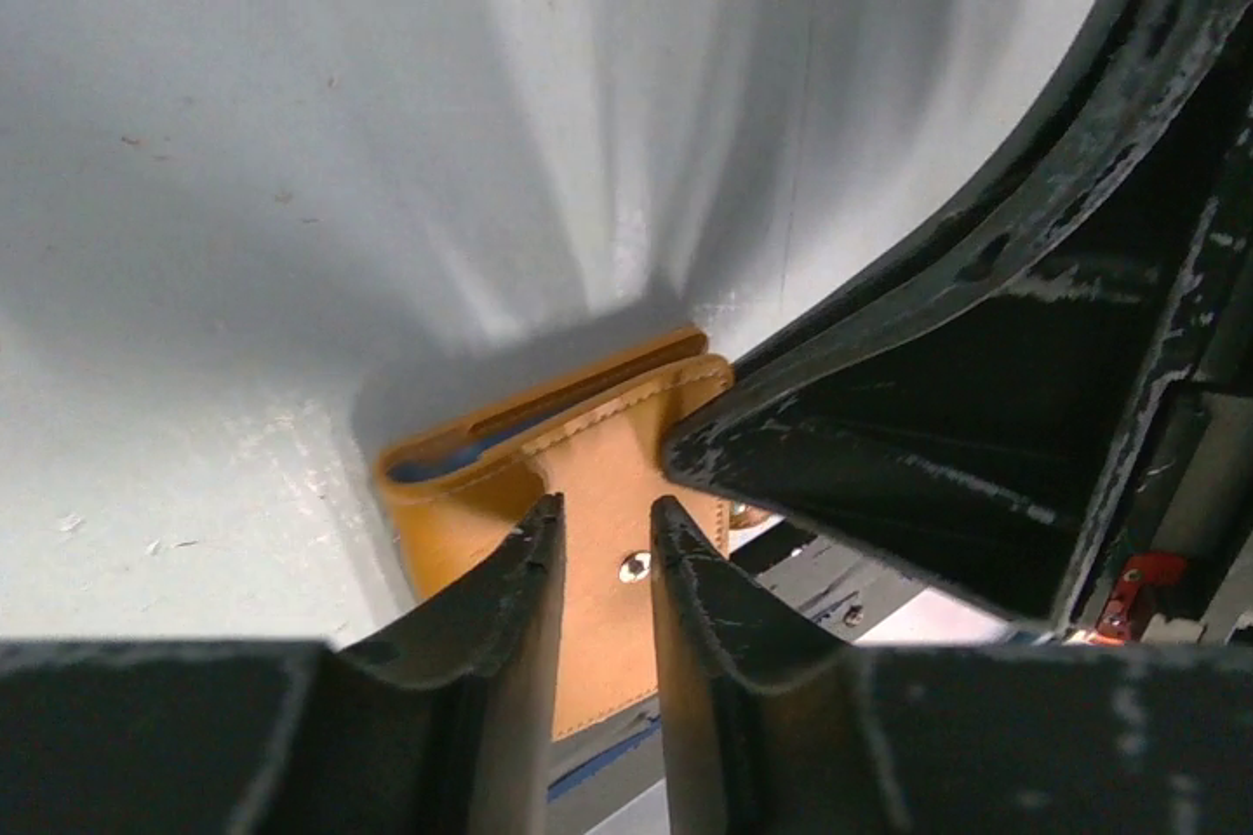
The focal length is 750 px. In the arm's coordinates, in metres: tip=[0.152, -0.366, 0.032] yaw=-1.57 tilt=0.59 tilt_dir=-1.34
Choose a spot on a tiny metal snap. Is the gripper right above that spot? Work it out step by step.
Tiny metal snap: at (632, 564)
Spot straight below the gripper: (578, 480)
Offset right in the picture ≈ 0.011 m
Offset up in the picture ≈ -0.032 m
Picture right, in the arm's axes = (cos(yaw), sin(yaw)) = (cos(-1.57), sin(-1.57)) = (0.001, -1.000)
Picture up, in the arm's axes = (-sin(yaw), cos(yaw)) = (1.000, 0.001)
Move = offset right × picture right + offset up × picture up = 0.011 × (0.001, -1.000) + (-0.032) × (1.000, 0.001) = (-0.032, -0.011) m
New position = tip + move = (0.152, -0.366) + (-0.032, -0.011) = (0.120, -0.377) m
Length of the move = √((-0.032)² + (-0.011)²) = 0.034 m
Lined up (within 0.02 m)? 0.034 ≥ 0.02, so no
